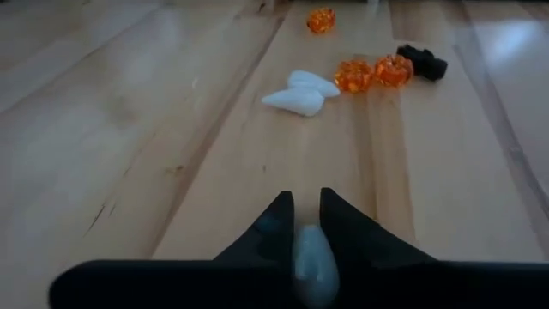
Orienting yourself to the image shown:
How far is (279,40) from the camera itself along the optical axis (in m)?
0.191

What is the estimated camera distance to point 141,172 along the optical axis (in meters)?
0.113

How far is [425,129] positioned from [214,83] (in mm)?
111

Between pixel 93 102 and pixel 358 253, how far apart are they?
0.151 metres

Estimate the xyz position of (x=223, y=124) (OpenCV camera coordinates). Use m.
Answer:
(-0.026, -0.015, 0.132)

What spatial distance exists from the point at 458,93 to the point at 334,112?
0.071m

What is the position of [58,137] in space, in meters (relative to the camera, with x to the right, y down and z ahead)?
(-0.102, -0.008, 0.128)

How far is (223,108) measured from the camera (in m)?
0.141

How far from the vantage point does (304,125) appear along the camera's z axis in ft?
0.430

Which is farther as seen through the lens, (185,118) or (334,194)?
(185,118)

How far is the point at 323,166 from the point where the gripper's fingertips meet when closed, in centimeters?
1.7

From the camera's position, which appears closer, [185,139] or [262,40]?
[185,139]

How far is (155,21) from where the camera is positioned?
8.56 inches

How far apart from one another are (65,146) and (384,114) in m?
0.150

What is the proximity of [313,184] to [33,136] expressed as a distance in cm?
13.1

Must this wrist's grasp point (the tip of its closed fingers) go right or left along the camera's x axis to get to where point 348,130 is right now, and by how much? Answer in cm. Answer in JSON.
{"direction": "right", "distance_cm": 2.3}

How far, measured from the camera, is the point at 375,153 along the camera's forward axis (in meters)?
0.119

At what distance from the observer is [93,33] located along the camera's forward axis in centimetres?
20.5

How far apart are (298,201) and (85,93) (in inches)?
5.25

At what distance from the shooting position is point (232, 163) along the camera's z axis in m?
0.116

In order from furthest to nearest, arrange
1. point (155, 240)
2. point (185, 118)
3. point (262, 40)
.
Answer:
point (262, 40) → point (185, 118) → point (155, 240)

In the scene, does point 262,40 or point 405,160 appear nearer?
point 405,160

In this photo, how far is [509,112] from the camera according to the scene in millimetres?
137

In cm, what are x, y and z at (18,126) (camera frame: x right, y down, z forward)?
(-12.6, -1.4, 13.4)

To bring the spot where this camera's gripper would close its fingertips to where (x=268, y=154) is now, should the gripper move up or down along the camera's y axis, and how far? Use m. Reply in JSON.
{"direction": "up", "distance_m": 0.019}

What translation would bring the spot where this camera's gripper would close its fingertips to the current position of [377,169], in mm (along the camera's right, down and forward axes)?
(30, -13, 3)

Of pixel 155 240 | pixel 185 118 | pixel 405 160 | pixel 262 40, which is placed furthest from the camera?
pixel 262 40
